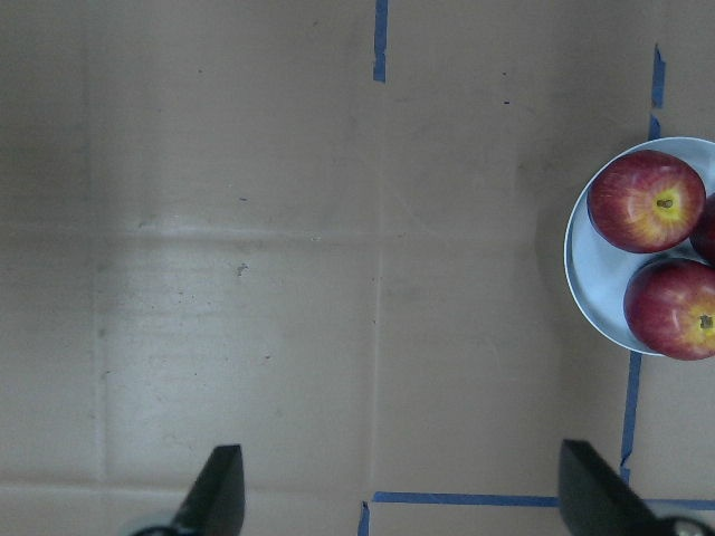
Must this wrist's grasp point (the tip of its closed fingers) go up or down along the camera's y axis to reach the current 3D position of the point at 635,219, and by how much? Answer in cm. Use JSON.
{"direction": "up", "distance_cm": 9.3}

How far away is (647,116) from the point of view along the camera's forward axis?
1.443 ft

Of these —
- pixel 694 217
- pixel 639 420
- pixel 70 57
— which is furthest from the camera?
pixel 639 420

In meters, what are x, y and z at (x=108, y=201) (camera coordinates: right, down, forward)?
(-0.222, -0.055, 0.448)

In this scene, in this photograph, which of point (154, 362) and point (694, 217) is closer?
point (694, 217)

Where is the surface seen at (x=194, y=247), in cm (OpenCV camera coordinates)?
(-14.8, -1.5, 45.2)

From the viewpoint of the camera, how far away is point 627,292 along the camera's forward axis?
1.438 feet

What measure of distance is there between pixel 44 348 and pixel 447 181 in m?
0.389

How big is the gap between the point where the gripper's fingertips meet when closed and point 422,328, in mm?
303

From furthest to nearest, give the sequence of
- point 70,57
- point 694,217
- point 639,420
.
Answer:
point 639,420 > point 70,57 > point 694,217

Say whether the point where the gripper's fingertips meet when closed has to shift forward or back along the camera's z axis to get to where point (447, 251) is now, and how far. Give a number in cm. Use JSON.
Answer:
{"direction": "forward", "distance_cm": 29.3}

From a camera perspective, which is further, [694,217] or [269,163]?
[269,163]

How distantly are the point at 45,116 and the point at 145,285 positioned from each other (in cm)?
16.7

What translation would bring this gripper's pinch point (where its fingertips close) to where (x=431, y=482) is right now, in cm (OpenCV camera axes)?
(5.1, 14.1, 31.5)

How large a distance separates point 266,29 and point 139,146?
14.8 centimetres

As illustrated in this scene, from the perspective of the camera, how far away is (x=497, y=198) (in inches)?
17.62

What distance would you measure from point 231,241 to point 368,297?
12.9 centimetres

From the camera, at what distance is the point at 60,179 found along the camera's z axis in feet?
1.464

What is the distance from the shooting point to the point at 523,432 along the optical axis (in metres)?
0.469

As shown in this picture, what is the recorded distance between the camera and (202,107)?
44.0cm

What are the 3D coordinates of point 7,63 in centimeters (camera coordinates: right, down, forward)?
(-30.4, -17.2, 43.6)

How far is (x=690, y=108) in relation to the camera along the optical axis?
439 mm

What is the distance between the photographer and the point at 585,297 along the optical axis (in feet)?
1.469

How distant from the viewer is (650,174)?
0.379m

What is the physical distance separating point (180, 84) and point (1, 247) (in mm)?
214

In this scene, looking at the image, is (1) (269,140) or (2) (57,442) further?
(2) (57,442)

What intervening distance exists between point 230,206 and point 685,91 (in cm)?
40.2
